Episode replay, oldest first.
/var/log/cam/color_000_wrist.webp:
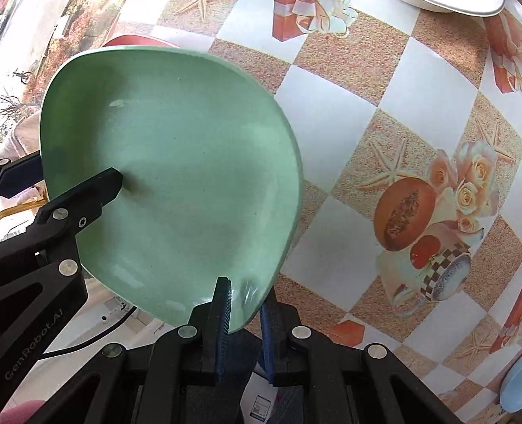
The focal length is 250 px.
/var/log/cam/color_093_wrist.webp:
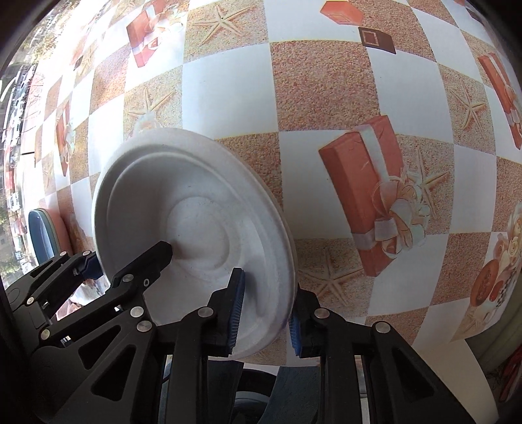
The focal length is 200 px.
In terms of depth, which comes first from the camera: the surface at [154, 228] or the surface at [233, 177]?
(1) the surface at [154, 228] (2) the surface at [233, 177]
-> (2) the surface at [233, 177]
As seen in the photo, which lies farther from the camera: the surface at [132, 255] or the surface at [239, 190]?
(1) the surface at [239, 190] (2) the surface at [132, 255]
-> (2) the surface at [132, 255]
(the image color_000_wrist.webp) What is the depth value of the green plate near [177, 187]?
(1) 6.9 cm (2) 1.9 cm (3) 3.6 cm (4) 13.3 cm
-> (4) 13.3 cm
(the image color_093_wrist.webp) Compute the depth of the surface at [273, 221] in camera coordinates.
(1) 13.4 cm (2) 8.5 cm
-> (2) 8.5 cm
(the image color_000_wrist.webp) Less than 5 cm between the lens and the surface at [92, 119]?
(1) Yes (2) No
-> (2) No
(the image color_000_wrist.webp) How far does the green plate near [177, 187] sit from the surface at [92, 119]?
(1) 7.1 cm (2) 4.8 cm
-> (1) 7.1 cm
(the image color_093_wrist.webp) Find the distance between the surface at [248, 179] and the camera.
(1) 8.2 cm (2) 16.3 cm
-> (1) 8.2 cm
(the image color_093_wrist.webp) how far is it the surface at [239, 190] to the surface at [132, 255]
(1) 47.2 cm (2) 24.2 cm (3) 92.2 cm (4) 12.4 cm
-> (4) 12.4 cm
